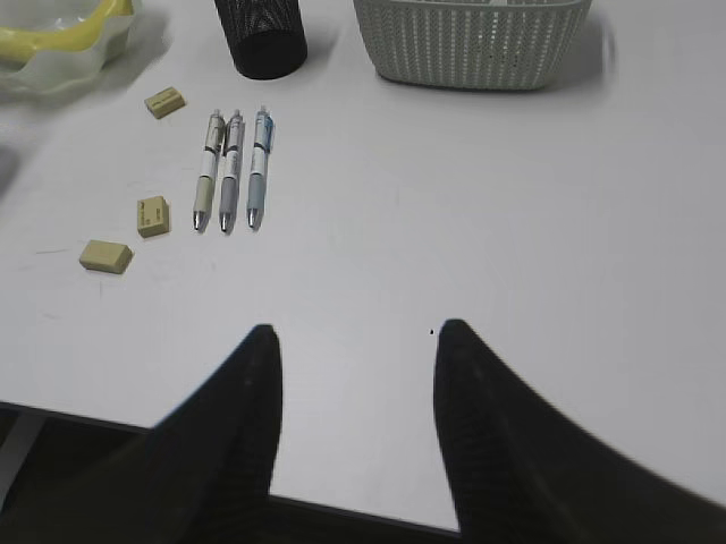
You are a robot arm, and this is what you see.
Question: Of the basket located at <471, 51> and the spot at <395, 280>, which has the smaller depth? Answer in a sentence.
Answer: Of the two, the basket located at <471, 51> and the spot at <395, 280>, the one nearest the camera is the spot at <395, 280>.

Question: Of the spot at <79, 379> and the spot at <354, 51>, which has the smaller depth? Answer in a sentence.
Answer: Of the two, the spot at <79, 379> and the spot at <354, 51>, the one nearest the camera is the spot at <79, 379>.

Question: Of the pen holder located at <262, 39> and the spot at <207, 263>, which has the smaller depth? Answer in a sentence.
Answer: Of the two, the pen holder located at <262, 39> and the spot at <207, 263>, the one nearest the camera is the spot at <207, 263>.

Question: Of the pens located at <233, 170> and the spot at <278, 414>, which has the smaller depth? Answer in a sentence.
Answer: Of the two, the pens located at <233, 170> and the spot at <278, 414>, the one nearest the camera is the spot at <278, 414>.

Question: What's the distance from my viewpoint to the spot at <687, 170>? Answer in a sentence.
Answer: From where the picture was taken, the spot at <687, 170> is about 42.5 centimetres away.

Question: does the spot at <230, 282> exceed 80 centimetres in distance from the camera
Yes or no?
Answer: no

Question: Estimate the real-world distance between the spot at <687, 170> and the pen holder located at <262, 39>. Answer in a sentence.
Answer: The estimated distance from the pen holder located at <262, 39> to the spot at <687, 170> is 38.0 centimetres.

